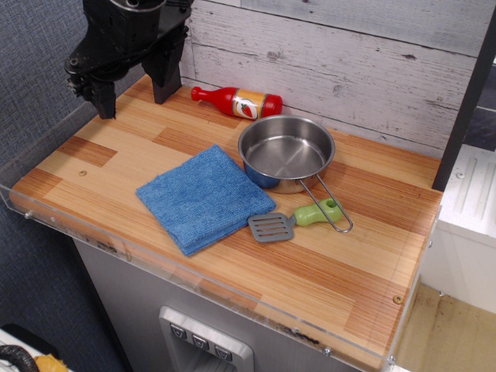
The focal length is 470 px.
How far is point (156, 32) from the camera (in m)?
0.319
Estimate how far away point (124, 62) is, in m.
0.334
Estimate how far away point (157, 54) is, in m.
0.371
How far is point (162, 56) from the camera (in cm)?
37.0
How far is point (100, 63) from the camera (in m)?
0.308
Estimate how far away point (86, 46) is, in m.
0.311
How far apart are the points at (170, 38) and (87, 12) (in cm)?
6.0
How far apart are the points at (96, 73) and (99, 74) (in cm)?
0.3
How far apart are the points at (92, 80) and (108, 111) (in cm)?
3.8
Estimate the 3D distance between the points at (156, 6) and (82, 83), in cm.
7.8
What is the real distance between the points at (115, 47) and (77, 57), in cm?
2.5
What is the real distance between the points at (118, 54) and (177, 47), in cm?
5.2
